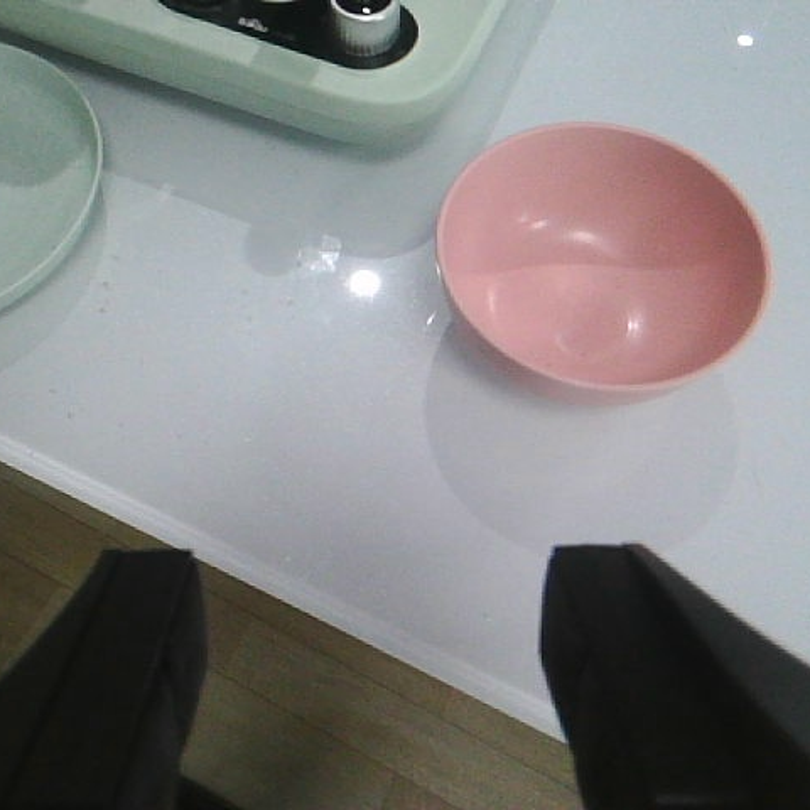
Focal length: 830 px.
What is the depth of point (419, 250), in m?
0.411
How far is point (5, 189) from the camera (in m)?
0.416
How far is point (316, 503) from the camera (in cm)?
35.0
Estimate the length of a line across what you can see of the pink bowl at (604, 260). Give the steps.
Physical size ~ 12.9 cm
Opposite edges: (472, 163), (731, 350)
Apparent size = sqrt((731 - 472)**2 + (350 - 163)**2) = 319 px
